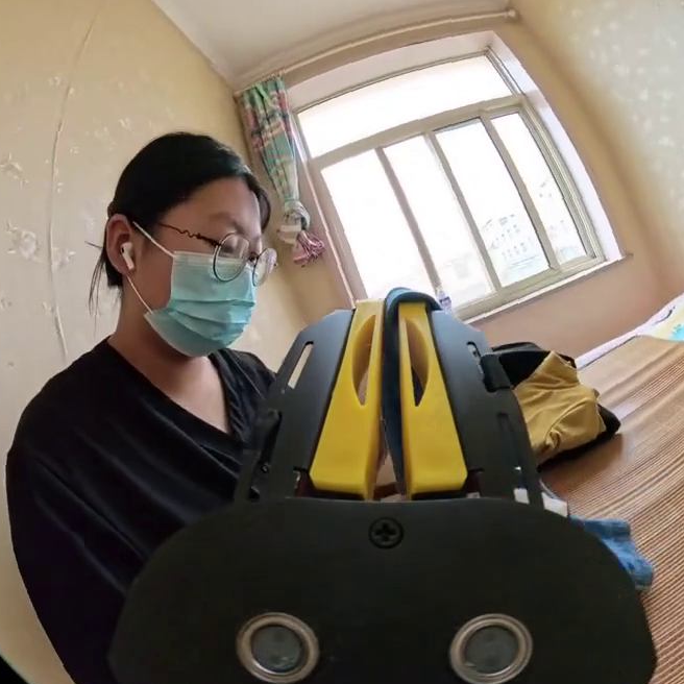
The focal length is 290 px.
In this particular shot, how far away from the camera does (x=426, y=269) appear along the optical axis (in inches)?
65.63

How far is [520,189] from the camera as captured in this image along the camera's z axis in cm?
147.0

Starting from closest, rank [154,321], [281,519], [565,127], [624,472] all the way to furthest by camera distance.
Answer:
[281,519] < [154,321] < [624,472] < [565,127]

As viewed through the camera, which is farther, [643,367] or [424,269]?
[424,269]

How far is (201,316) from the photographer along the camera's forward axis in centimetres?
27.9

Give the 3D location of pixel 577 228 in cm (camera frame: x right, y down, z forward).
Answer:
(152.8, -71.7, 141.2)

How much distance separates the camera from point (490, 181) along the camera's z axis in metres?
1.527

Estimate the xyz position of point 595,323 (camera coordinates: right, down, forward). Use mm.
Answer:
(1437, -68, 1261)

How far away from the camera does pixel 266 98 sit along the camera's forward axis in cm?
153.9

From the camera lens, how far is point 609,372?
30.53 inches

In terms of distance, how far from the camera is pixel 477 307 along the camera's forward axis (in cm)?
157.6

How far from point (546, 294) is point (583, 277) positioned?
25.7 cm

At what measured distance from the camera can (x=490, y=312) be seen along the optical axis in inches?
58.93

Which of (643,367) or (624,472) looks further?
(643,367)

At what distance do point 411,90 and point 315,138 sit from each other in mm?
803

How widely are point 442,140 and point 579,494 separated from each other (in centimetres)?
204.5

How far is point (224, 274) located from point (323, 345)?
0.224 m

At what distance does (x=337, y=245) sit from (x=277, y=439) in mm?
1808

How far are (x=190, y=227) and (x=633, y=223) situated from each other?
2.185 metres

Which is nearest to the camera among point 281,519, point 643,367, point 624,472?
point 281,519

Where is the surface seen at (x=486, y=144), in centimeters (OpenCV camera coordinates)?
(93.6, -131.4, 150.4)

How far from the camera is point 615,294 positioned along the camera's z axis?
120.2cm

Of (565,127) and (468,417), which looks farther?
(565,127)
